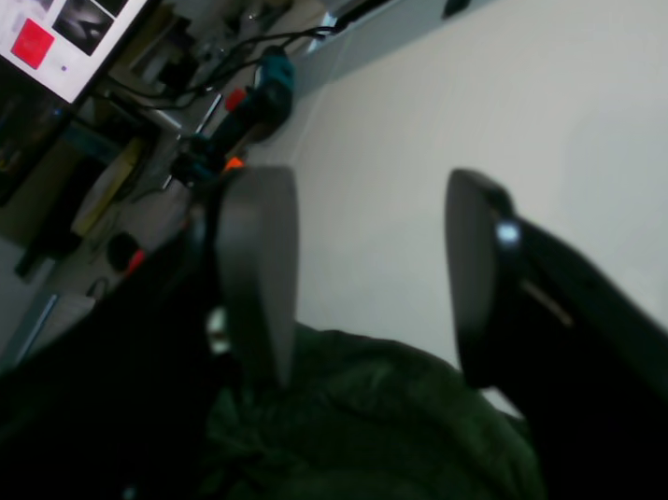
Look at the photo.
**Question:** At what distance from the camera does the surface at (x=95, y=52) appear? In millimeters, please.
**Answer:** Approximately 825 mm.

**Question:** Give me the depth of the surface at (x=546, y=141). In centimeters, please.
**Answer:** Maybe 28 cm.

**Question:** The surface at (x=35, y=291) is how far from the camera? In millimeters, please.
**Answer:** It's roughly 1475 mm from the lens.

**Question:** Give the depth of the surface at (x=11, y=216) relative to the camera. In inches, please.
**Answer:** About 57 in.

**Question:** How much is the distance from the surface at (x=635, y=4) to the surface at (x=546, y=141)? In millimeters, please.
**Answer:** They're about 96 mm apart.

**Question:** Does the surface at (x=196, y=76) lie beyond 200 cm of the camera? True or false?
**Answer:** False

